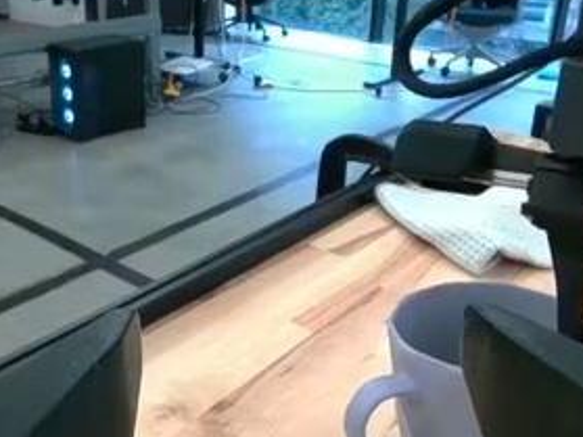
Is the spot at (237, 17) at a shallower depth than the spot at (61, 412)? Write 1 for yes and 0 for no. -> 0
From where the camera is, is the spot at (26, 84) the more distant one compared to the spot at (226, 396)? Write 1 for yes and 0 for no. -> 1
Is the spot at (80, 78) more remote from the camera than the spot at (529, 122)? Write 1 for yes and 0 for no. -> 0
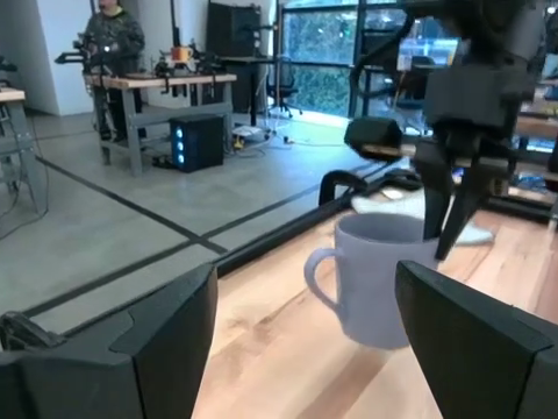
Is the spot at (31, 215) at a shallower depth than the spot at (327, 260)? Write 1 for yes and 0 for no. -> 0
From where the camera is, is the spot at (57, 261) the more distant one compared to the spot at (323, 76)? Write 1 for yes and 0 for no. -> 0
Is the spot at (79, 128) more remote from the camera than the spot at (207, 148)? Write 1 for yes and 0 for no. -> 1
